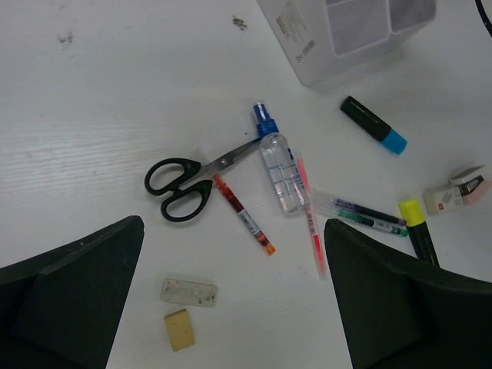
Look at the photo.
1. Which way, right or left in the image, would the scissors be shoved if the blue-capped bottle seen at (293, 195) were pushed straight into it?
Left.
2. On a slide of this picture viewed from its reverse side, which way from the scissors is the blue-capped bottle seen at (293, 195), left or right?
Left.
